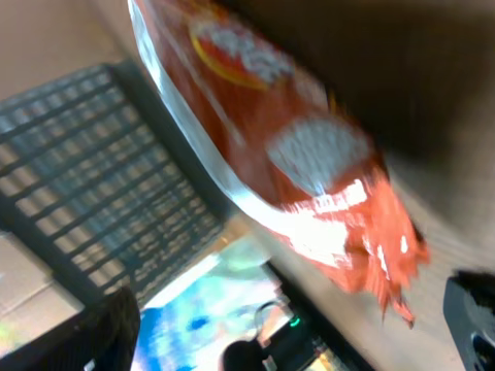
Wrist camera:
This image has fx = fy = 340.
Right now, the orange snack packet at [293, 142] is 50 mm from the gripper tips.
